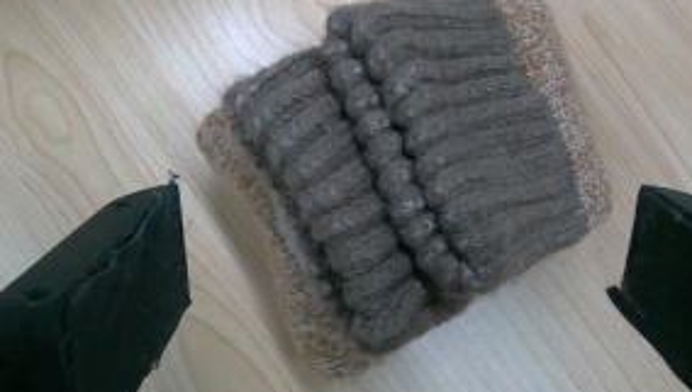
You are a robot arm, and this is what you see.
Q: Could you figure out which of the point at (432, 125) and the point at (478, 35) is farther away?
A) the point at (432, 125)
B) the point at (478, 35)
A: B
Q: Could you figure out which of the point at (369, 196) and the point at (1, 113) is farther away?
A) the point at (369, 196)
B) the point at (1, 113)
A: B
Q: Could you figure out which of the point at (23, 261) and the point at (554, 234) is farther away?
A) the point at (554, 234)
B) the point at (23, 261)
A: B
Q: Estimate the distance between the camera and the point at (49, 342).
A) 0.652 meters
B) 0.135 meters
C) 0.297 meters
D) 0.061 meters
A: D
